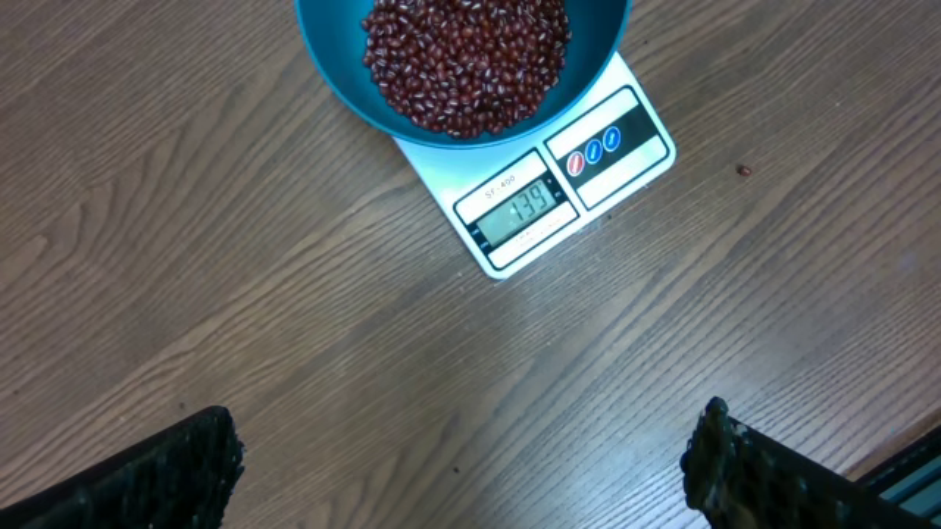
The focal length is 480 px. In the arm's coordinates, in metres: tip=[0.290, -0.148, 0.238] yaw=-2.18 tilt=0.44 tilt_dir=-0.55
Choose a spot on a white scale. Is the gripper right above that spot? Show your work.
White scale: pixel (521, 191)
Going straight down, the gripper lands at: (480, 308)
Offset right in the picture: about 0.027 m
Offset up in the picture: about 0.081 m
Picture right, in the arm's axes = (cos(yaw), sin(yaw)) = (cos(-2.18), sin(-2.18)) = (-0.572, -0.820)
Picture up, in the arm's axes = (-sin(yaw), cos(yaw)) = (0.820, -0.572)
Move = offset right * picture right + offset up * picture up = 0.027 * (-0.572, -0.820) + 0.081 * (0.820, -0.572) = (0.051, -0.068) m
Goal = tip + move = (0.290, -0.148) + (0.051, -0.068) = (0.341, -0.216) m
Distance to move = sqrt(0.051^2 + (-0.068)^2) = 0.085 m
Lined up (within 0.02 m)? 0.085 >= 0.02, so no
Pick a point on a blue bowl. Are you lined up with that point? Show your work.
Blue bowl: pixel (599, 41)
Going straight down, the gripper lands at: (480, 308)
Offset right in the picture: about 0.064 m
Offset up in the picture: about 0.154 m
Picture right, in the arm's axes = (cos(yaw), sin(yaw)) = (cos(-2.18), sin(-2.18)) = (-0.572, -0.820)
Picture up, in the arm's axes = (-sin(yaw), cos(yaw)) = (0.820, -0.572)
Move = offset right * picture right + offset up * picture up = 0.064 * (-0.572, -0.820) + 0.154 * (0.820, -0.572) = (0.090, -0.141) m
Goal = tip + move = (0.290, -0.148) + (0.090, -0.141) = (0.380, -0.289) m
Distance to move = sqrt(0.090^2 + (-0.141)^2) = 0.167 m
Lined up (within 0.02 m)? 0.167 >= 0.02, so no
